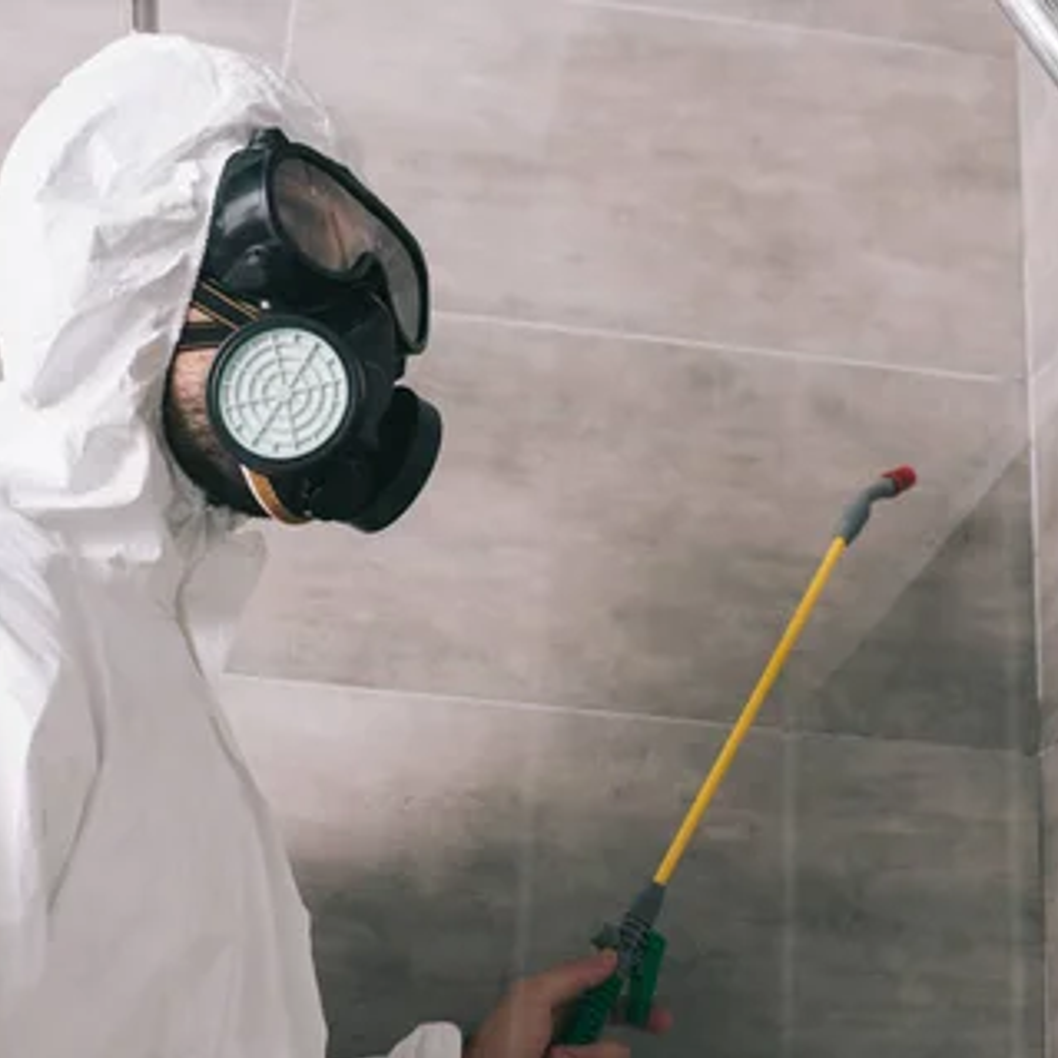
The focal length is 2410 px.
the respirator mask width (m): 0.14
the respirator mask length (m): 0.24
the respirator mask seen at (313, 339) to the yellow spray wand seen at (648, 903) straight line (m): 0.44
